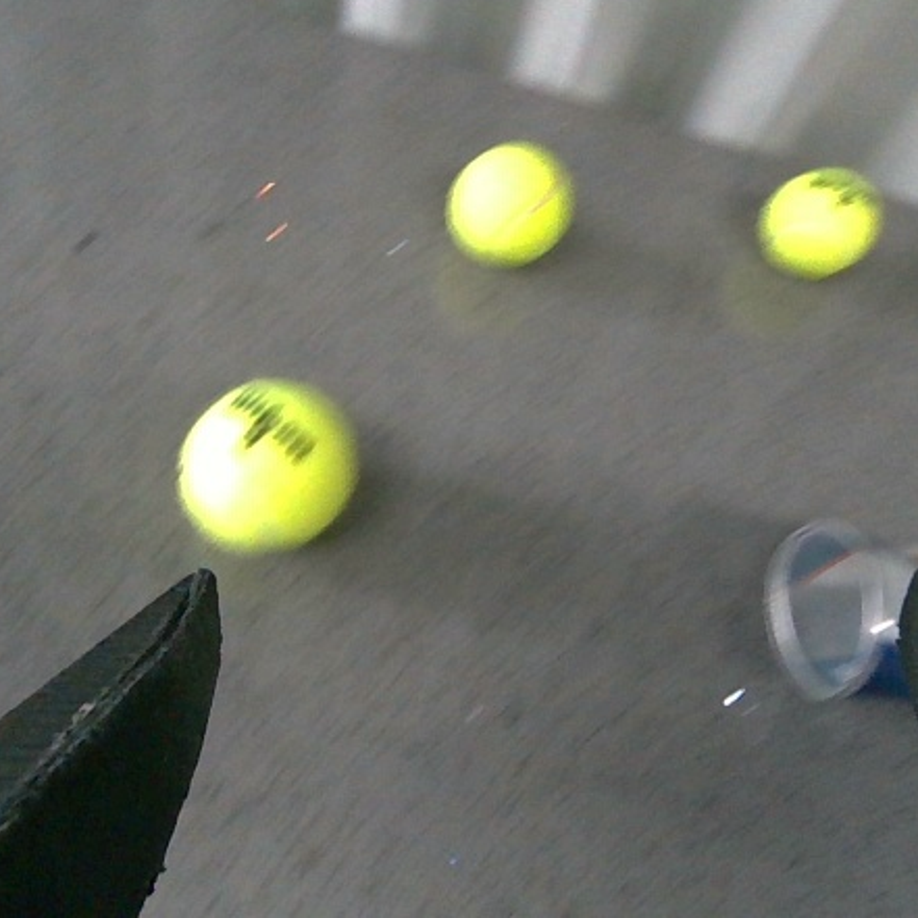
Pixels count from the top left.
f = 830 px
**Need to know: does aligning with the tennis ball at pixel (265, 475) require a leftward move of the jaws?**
Yes.

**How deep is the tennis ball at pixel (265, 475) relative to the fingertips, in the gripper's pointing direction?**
19.1 cm.

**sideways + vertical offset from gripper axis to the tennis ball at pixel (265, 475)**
8.9 cm left / 10.5 cm down.

